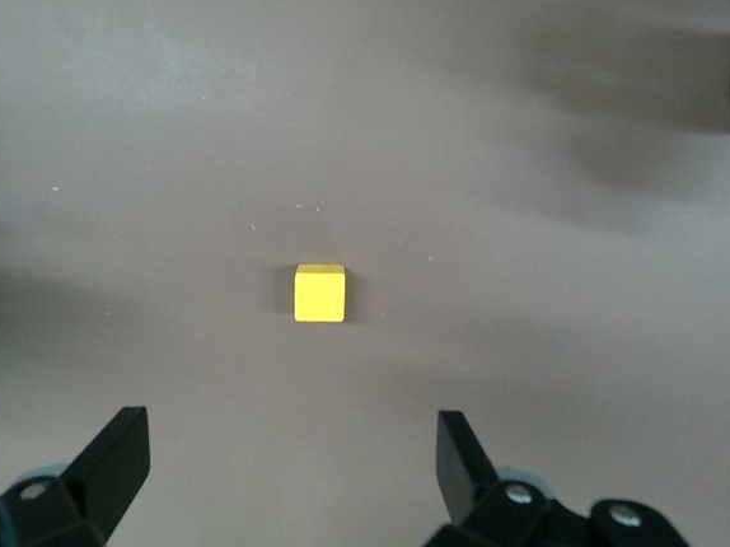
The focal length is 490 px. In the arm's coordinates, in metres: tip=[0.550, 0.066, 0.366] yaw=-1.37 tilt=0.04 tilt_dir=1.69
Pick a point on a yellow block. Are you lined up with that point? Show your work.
Yellow block: pixel (319, 293)
Where the gripper would land: (331, 260)
Offset right in the image: about -0.011 m
Offset up in the image: about -0.024 m
Image right, in the arm's axes = (cos(yaw), sin(yaw)) = (cos(-1.37), sin(-1.37)) = (0.199, -0.980)
Image up, in the arm's axes = (-sin(yaw), cos(yaw)) = (0.980, 0.199)
Move = offset right * image right + offset up * image up = -0.011 * (0.199, -0.980) + (-0.024) * (0.980, 0.199) = (-0.026, 0.006) m
Goal = tip + move = (0.550, 0.066) + (-0.026, 0.006) = (0.524, 0.072) m
Length of the move = sqrt((-0.026)^2 + 0.006^2) = 0.027 m
Lined up (within 0.02 m)? 0.027 >= 0.02, so no
